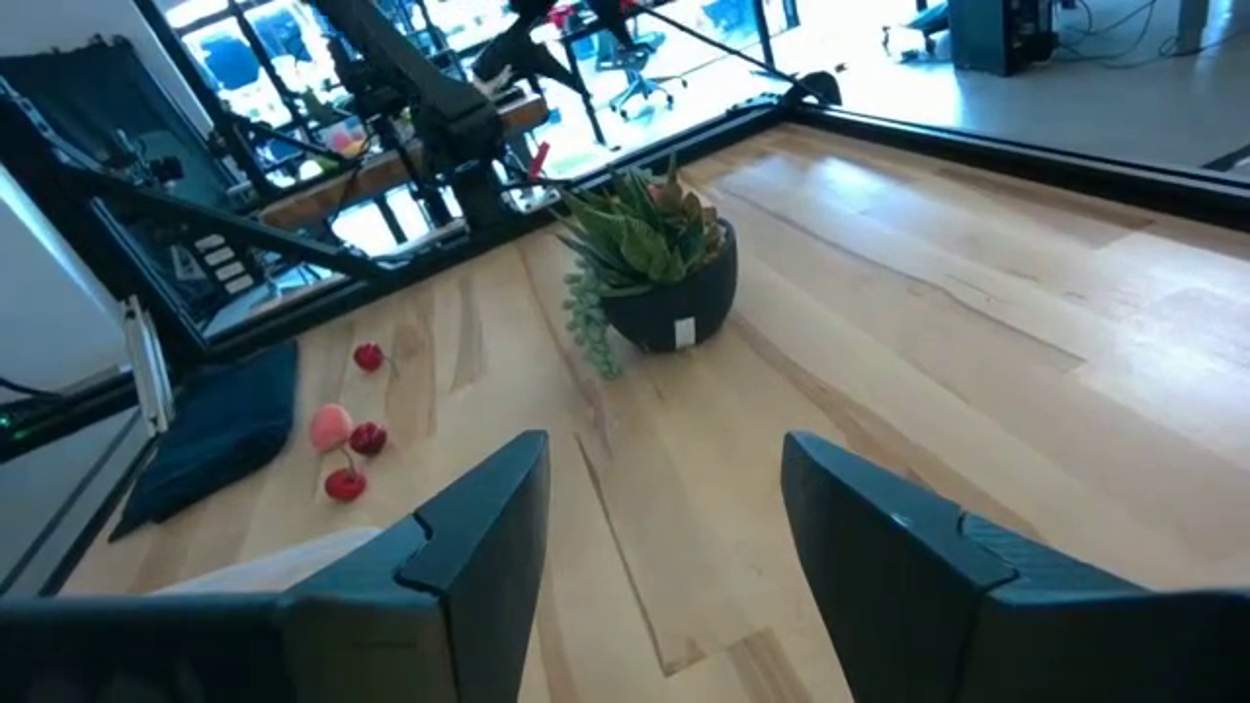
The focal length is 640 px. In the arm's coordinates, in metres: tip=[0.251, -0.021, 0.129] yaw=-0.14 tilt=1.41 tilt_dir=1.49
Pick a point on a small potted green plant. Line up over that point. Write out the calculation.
Small potted green plant: at (657, 264)
Spot straight below the gripper: below the picture
Gap right in the picture ≈ -0.016 m
Gap up in the picture ≈ 0.252 m
Picture right, in the arm's axes = (cos(yaw), sin(yaw)) = (cos(-0.14), sin(-0.14)) = (0.990, -0.140)
Picture up, in the arm's axes = (-sin(yaw), cos(yaw)) = (0.140, 0.990)
Move = gap right × picture right + gap up × picture up = -0.016 × (0.990, -0.140) + 0.252 × (0.140, 0.990) = (0.019, 0.252) m
New position = tip + move = (0.251, -0.021) + (0.019, 0.252) = (0.270, 0.231) m
Distance to move = √(0.019² + 0.252²) = 0.253 m
Lined up to begin with (within 0.02 m)? 0.253 ≥ 0.02, so no
